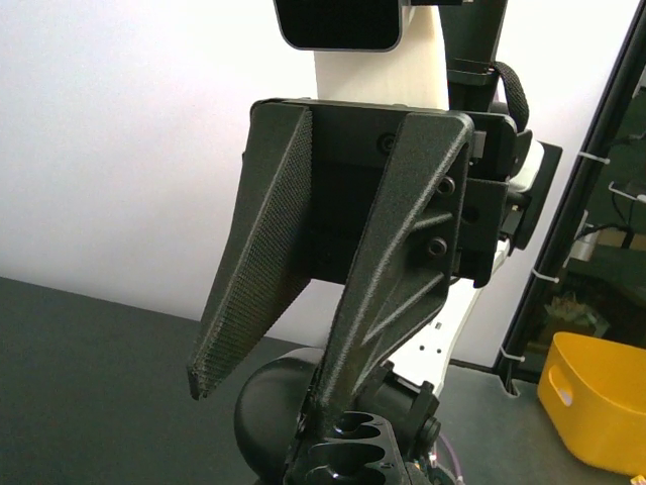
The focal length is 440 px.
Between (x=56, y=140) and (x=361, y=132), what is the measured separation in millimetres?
737

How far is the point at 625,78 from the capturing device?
617 millimetres

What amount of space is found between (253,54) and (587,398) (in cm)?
69.1

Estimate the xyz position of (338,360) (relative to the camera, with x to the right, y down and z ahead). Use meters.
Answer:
(0.004, 0.031, 0.116)

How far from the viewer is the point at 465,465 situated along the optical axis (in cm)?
56.7

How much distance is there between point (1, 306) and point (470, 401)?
750 mm

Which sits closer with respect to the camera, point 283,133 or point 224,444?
point 283,133

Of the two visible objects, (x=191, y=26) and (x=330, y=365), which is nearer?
(x=330, y=365)

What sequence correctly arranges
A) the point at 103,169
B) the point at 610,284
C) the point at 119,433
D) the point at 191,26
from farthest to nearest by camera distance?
the point at 610,284 > the point at 103,169 > the point at 191,26 > the point at 119,433

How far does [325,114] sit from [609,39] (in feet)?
2.212

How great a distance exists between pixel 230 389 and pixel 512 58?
0.629 metres

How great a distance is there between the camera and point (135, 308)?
2.495 ft

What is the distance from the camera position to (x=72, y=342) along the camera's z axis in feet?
2.114

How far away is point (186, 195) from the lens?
0.731 metres

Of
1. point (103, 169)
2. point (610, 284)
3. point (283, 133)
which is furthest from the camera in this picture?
point (610, 284)

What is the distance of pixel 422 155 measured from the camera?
127 millimetres

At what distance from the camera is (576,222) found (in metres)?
0.687

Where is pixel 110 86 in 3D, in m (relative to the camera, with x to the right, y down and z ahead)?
(-0.326, -0.240, 0.690)

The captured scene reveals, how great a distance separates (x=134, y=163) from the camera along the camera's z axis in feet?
2.369

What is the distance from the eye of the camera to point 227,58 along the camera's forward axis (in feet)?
2.170

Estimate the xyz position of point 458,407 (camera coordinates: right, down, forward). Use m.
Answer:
(0.214, 0.260, 0.679)

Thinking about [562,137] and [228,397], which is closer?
[228,397]

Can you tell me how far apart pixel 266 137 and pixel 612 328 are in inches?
125.60
